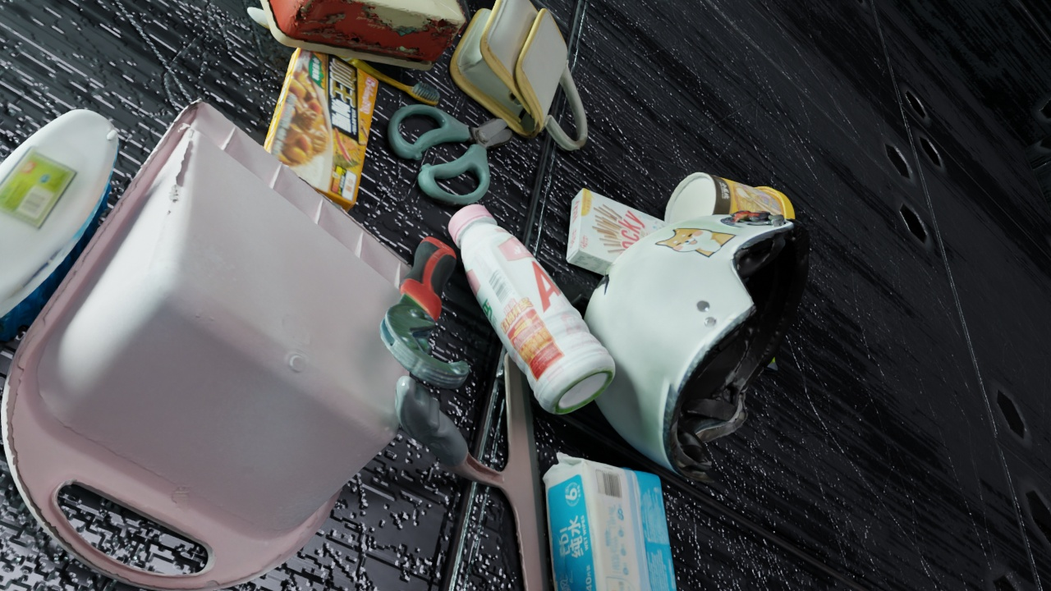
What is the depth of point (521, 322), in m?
0.595
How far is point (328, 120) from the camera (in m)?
0.615
